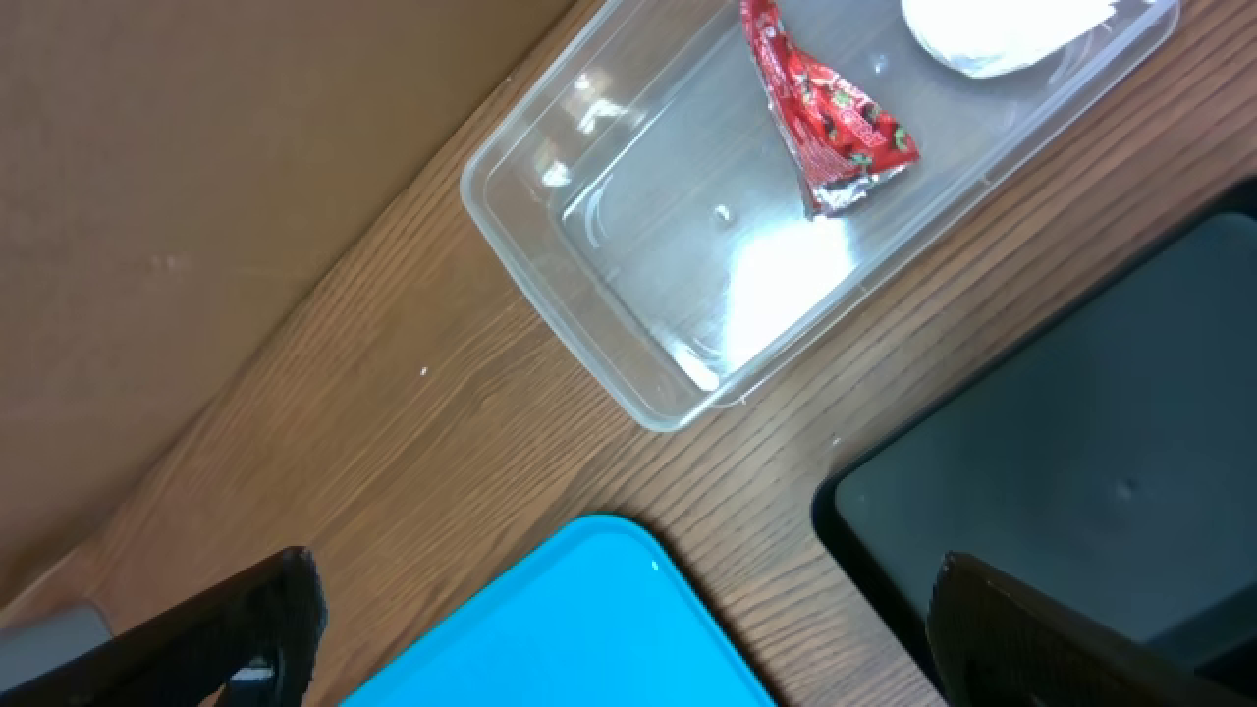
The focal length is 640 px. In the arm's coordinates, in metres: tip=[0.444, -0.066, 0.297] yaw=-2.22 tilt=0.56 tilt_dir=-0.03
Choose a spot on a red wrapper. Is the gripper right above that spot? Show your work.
Red wrapper: at (853, 148)
Spot straight below the gripper: (799, 418)
Offset right in the picture ~ 0.032 m
Offset up in the picture ~ 0.152 m
Picture right, in the arm's axes = (cos(yaw), sin(yaw)) = (cos(-2.22), sin(-2.22)) = (-0.605, -0.797)
Picture up, in the arm's axes = (-sin(yaw), cos(yaw)) = (0.797, -0.605)
Move = offset right * picture right + offset up * picture up = 0.032 * (-0.605, -0.797) + 0.152 * (0.797, -0.605) = (0.102, -0.117) m
Target = tip + move = (0.444, -0.066) + (0.102, -0.117) = (0.546, -0.183) m
Length of the move = sqrt(0.102**2 + (-0.117)**2) = 0.155 m
Lined up (within 0.02 m)? 0.155 >= 0.02, so no
